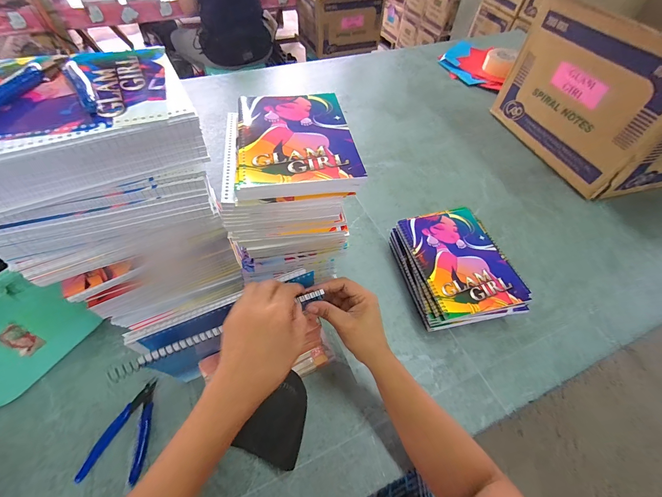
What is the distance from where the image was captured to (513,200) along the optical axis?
28.28 inches

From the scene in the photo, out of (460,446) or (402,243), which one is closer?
(460,446)

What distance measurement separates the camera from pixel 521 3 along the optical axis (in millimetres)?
1911

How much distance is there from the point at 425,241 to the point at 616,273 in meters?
0.429

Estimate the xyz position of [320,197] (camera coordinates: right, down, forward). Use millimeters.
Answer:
(-13, -63, 358)

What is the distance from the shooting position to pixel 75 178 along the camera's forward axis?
258mm

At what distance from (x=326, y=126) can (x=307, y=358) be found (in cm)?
33.5

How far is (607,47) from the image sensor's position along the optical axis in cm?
62.3

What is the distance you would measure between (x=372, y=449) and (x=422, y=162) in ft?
2.125

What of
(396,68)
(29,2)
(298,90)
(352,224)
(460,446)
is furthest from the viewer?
(29,2)

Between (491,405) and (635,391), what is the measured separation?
163.3 cm

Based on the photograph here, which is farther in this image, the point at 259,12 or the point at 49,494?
the point at 259,12

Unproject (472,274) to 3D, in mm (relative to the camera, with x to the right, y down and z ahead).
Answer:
(231, 43, 481)

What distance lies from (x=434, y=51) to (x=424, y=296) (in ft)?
3.940

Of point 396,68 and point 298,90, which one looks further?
point 396,68

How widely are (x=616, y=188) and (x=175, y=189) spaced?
909 millimetres

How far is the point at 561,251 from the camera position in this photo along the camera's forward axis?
2.004ft

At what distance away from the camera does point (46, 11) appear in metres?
1.437

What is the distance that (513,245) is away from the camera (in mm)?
620

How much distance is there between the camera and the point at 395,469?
1.283 feet

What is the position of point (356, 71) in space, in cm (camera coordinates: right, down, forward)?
(9.7, -66.3, 110.3)

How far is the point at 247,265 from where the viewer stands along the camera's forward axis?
45.4 cm

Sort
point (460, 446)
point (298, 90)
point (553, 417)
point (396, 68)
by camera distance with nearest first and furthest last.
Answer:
point (460, 446) < point (298, 90) < point (396, 68) < point (553, 417)
